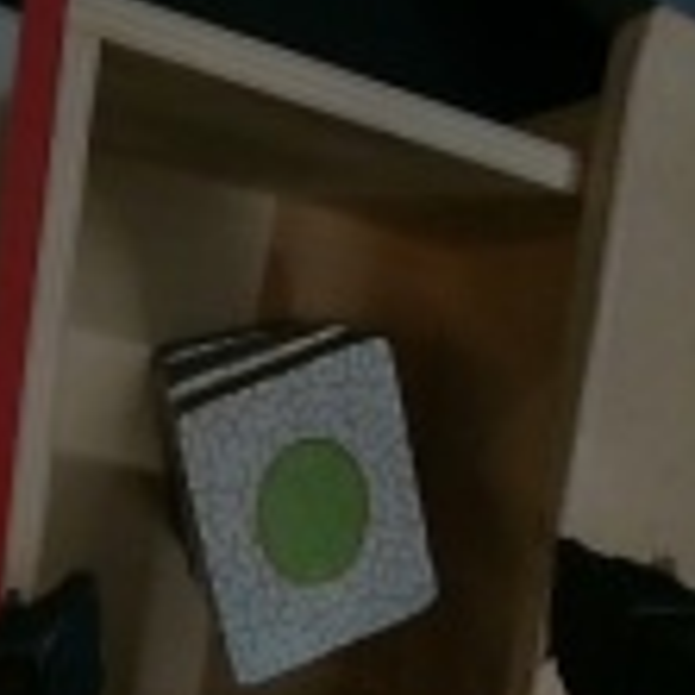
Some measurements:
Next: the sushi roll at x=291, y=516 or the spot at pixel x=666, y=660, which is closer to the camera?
Going with the spot at pixel x=666, y=660.
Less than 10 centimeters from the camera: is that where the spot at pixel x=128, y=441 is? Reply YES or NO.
NO
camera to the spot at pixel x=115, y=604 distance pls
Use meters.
The camera is 0.248 meters from the spot at pixel x=115, y=604.
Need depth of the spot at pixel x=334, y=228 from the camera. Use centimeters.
26.5 centimeters, roughly.
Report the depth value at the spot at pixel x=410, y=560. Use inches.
Estimated at 7.5 inches.
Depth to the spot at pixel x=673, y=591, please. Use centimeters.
Roughly 12.2 centimeters from the viewpoint.
